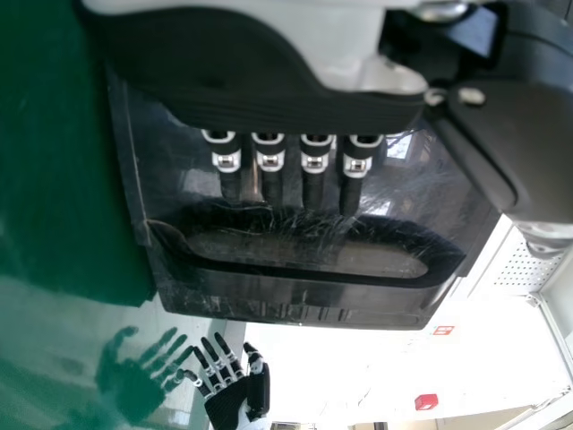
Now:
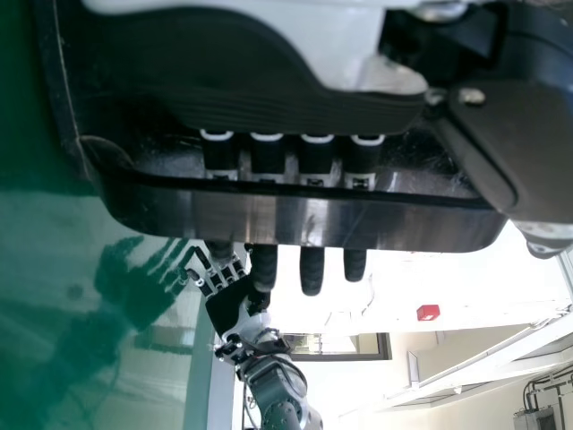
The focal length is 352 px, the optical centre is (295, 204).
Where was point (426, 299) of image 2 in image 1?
[424, 387]
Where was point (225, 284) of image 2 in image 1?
[223, 384]
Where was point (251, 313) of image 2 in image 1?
[250, 419]
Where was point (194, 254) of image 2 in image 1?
[192, 354]
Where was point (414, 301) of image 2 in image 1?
[411, 389]
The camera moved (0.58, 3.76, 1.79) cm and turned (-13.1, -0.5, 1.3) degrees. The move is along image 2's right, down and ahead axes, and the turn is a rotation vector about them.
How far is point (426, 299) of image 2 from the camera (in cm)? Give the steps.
Same point in image 1: (424, 387)
Lens distortion: too large to triangulate
Depth ≈ 125.4 cm
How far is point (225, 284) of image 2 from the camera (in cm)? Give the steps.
Same point in image 1: (223, 384)
Lens distortion: too large to triangulate
Depth ≈ 46.7 cm
